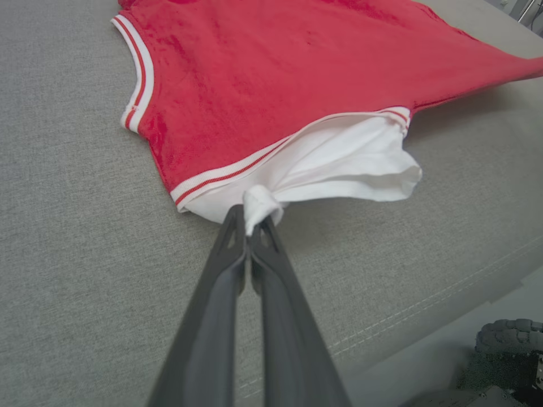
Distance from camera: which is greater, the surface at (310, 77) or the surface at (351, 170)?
The surface at (310, 77)
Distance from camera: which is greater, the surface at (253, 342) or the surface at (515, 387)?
The surface at (515, 387)
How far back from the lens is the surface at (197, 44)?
0.255 m
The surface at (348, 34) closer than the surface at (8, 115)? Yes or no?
No
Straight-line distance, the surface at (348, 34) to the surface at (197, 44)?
0.184 m
